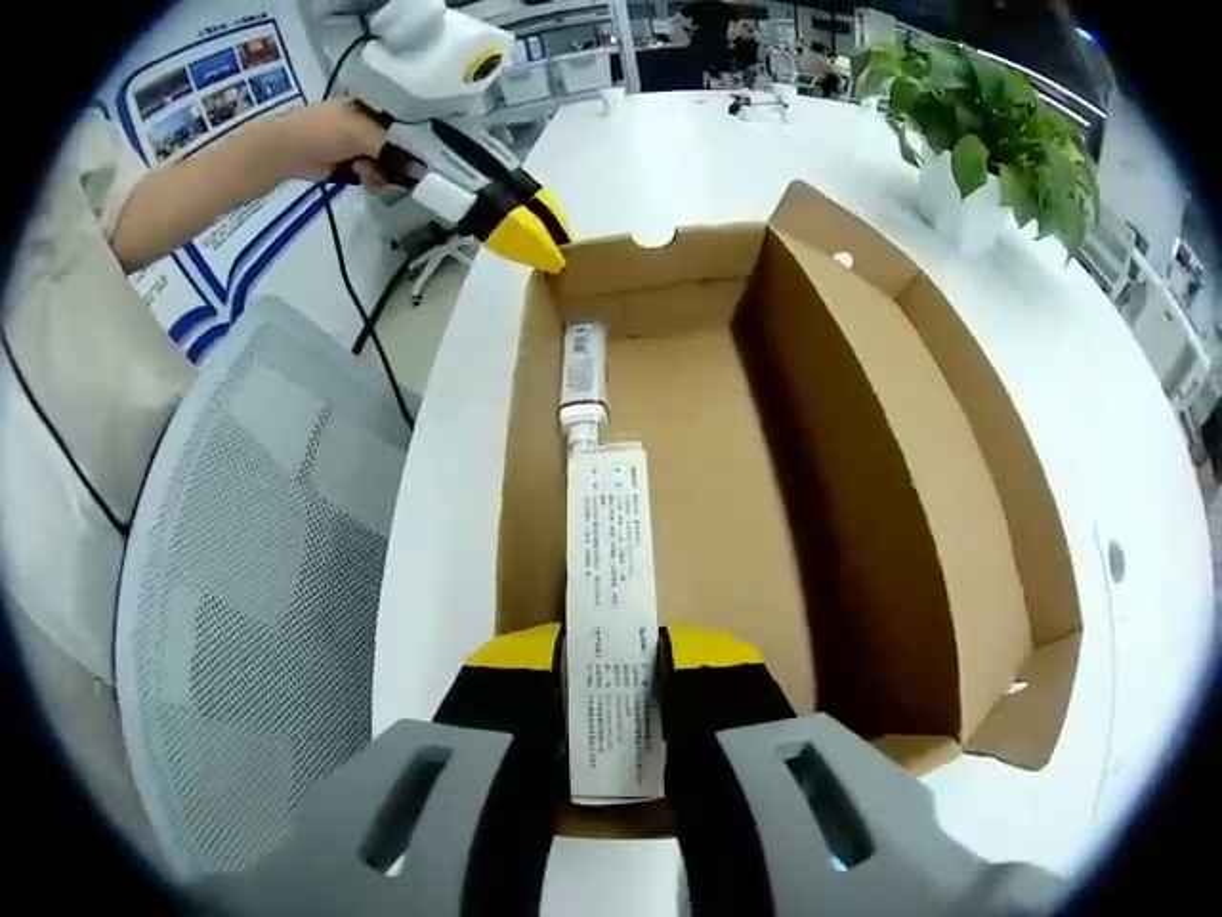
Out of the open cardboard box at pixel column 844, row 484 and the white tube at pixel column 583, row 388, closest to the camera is the open cardboard box.
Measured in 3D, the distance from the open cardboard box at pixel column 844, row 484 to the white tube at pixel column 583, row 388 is 0.156 m.
